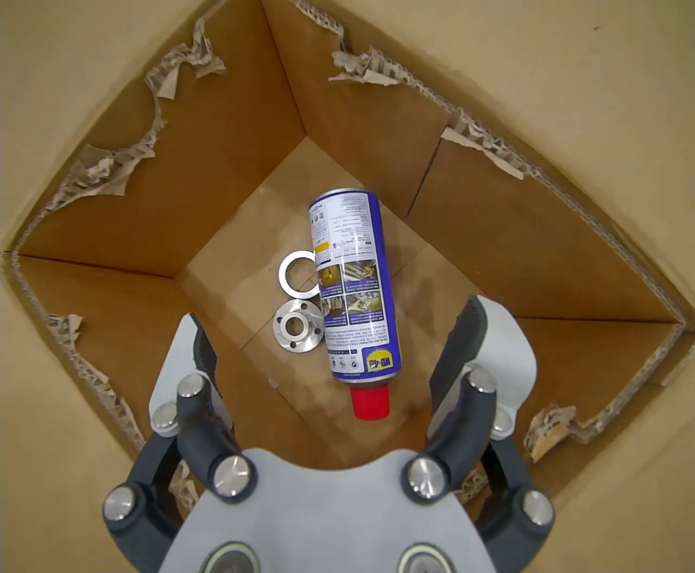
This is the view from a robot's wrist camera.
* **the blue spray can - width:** 6 cm
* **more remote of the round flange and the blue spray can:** the round flange
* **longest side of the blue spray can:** 19 cm
